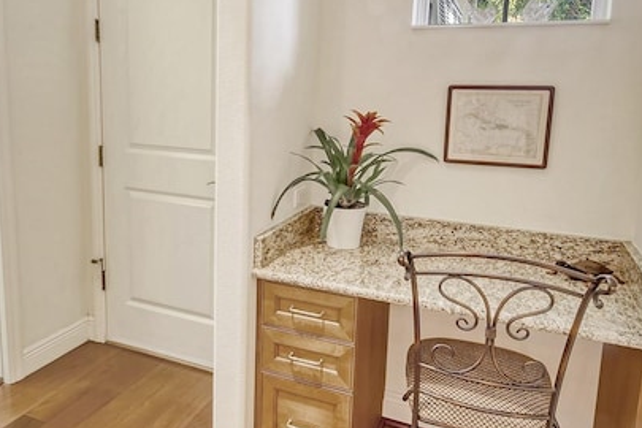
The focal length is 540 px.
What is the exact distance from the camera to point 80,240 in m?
2.62

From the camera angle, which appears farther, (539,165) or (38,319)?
(38,319)

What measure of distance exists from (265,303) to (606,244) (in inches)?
46.2

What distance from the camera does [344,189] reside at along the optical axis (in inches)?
74.9

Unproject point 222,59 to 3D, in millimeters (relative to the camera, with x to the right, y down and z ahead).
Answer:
(-301, -472, 1583)

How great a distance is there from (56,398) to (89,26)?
67.4 inches

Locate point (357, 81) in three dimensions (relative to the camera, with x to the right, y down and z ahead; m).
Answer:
(0.14, -0.53, 2.12)

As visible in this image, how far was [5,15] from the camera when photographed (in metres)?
2.04

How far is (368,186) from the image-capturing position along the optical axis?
1.95 metres

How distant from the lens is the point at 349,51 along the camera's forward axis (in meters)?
2.11

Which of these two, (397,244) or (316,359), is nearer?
(316,359)

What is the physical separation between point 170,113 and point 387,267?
123 centimetres

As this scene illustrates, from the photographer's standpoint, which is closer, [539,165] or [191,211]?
[539,165]

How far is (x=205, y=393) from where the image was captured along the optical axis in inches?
94.5

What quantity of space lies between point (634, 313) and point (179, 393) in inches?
69.0

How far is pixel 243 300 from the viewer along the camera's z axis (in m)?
1.73

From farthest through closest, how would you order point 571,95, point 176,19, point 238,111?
point 176,19 → point 571,95 → point 238,111

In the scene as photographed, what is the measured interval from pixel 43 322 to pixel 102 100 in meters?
1.10

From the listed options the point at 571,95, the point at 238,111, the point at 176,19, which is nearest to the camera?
the point at 238,111

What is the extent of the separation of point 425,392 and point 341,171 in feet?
2.55

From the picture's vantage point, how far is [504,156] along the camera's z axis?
6.62 feet

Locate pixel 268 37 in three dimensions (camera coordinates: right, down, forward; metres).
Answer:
(-0.17, -0.57, 1.68)

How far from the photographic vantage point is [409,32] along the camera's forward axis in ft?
6.64
